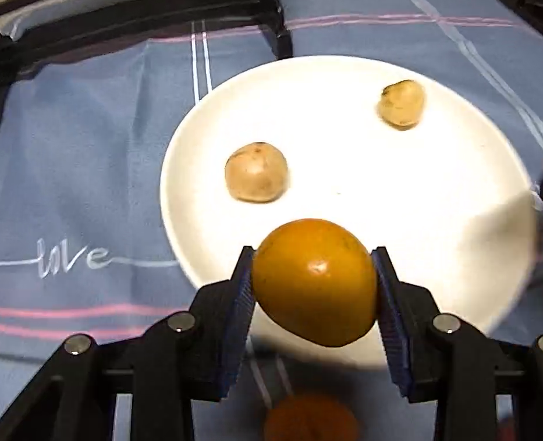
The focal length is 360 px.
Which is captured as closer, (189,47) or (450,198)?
(450,198)

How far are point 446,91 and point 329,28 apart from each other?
0.173 metres

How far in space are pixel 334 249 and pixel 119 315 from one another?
14.7 cm

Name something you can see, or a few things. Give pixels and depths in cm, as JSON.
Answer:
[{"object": "white plate", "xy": [458, 202], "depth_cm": 23.6}, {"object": "blue striped tablecloth", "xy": [22, 202], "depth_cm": 23.5}, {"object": "smooth yellow-orange fruit", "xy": [314, 281], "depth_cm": 9.6}]

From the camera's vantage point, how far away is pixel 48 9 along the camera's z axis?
0.414 m

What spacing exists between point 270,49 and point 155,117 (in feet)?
0.510

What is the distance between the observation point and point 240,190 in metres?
0.226

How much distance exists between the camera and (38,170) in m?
0.250

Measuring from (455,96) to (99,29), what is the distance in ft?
1.206

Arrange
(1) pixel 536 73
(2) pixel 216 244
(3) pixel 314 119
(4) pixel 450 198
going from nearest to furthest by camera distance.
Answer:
1. (2) pixel 216 244
2. (4) pixel 450 198
3. (3) pixel 314 119
4. (1) pixel 536 73

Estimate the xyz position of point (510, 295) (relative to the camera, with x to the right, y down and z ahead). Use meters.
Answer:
(0.131, 0.048, 0.166)

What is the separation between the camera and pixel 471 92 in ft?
0.989

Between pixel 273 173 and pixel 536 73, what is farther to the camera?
pixel 536 73

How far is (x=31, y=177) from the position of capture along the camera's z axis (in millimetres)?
247

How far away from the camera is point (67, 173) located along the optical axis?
0.249m

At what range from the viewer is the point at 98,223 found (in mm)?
227

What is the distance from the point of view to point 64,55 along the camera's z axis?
346 mm

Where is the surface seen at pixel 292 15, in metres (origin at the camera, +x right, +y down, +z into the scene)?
(0.021, -0.245, 0.380)
